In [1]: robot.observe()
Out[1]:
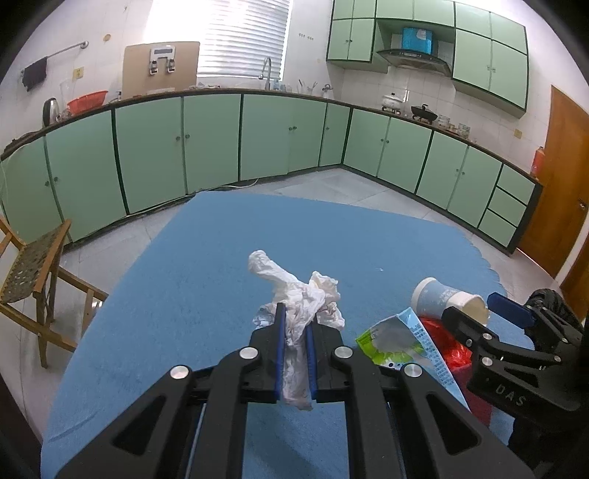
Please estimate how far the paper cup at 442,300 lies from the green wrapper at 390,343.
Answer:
55 mm
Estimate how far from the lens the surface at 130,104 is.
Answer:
767 mm
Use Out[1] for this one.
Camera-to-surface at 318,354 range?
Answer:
80 mm
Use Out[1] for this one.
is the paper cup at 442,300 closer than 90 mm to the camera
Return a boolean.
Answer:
false
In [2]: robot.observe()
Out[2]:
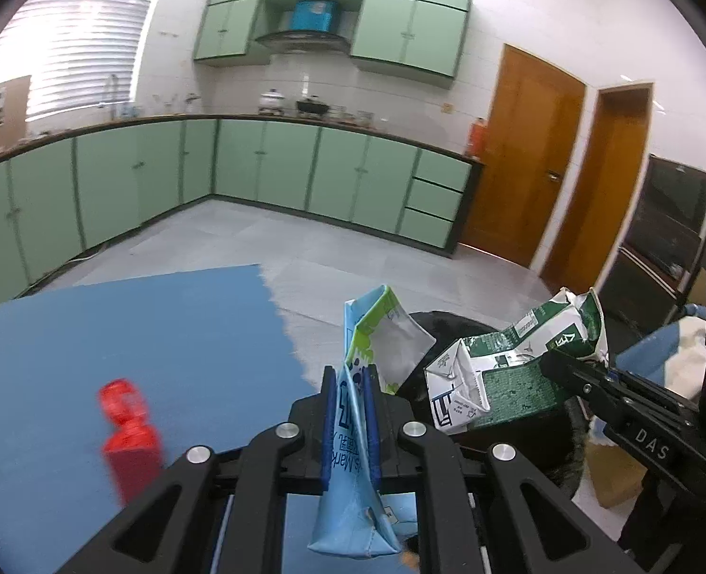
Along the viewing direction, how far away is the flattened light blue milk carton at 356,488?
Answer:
87 mm
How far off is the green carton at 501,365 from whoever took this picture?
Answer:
160 mm
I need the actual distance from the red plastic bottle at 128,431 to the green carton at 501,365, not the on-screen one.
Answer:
282 mm
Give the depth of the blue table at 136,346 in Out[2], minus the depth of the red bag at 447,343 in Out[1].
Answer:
126 mm
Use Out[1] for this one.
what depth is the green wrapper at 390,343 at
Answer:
155 mm
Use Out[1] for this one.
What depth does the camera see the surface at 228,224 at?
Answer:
320 mm
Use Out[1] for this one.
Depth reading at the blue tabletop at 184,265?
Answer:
243 mm
